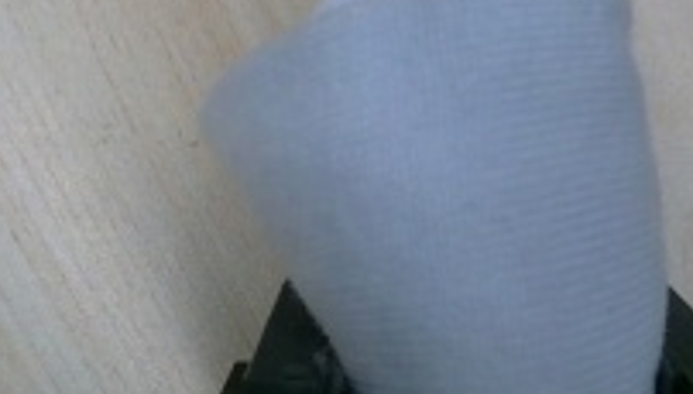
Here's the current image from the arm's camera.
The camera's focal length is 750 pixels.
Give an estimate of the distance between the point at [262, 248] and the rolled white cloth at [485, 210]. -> 2.0 in
